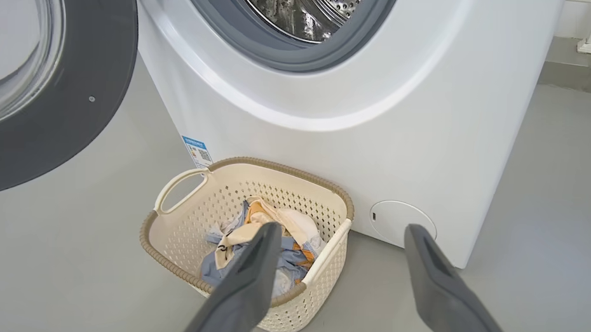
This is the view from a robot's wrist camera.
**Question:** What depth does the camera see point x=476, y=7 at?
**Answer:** Around 234 mm.

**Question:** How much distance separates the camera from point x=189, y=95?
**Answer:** Around 540 mm.

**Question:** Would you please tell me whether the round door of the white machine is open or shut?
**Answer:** The round door is open.

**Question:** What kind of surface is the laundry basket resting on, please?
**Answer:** A smooth grey floor

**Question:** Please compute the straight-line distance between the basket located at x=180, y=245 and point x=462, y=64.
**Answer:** Around 449 mm.

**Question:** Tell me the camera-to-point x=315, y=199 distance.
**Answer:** Around 490 mm.

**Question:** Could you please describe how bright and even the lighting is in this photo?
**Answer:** The scene is brightly and fairly evenly lit, with only soft shadows.

